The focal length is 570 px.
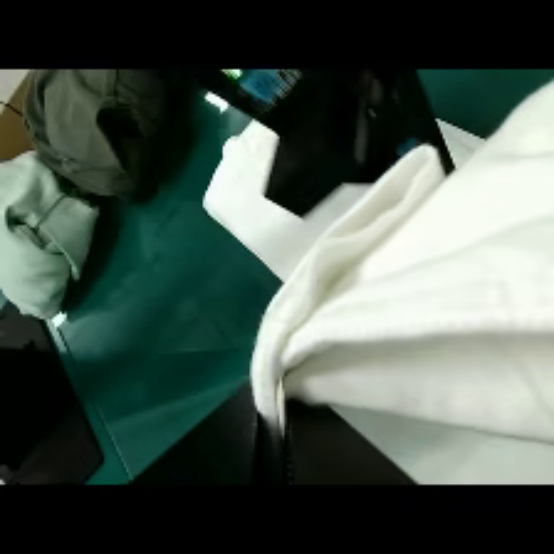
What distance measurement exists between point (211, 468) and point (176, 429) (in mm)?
468

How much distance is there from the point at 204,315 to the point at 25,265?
9.11 inches

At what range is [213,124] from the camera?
567 millimetres

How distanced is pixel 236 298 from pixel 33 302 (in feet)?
0.89

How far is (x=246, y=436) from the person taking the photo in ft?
0.41

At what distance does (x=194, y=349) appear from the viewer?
559 mm

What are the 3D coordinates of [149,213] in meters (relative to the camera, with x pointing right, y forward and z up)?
(-0.099, 0.618, 0.102)

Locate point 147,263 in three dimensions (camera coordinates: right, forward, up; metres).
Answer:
(-0.101, 0.615, 0.048)

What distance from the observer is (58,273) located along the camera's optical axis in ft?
2.15

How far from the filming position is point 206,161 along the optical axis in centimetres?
56.9

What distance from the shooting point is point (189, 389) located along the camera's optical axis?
559 mm

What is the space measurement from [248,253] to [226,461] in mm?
421

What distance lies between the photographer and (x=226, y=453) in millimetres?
115

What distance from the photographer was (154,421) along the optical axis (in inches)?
23.04

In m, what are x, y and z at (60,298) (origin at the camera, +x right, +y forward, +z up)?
(-0.216, 0.681, 0.012)

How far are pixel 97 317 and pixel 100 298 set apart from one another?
2.3 centimetres

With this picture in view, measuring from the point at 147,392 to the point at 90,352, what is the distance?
0.352 feet

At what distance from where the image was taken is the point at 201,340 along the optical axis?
0.55 m
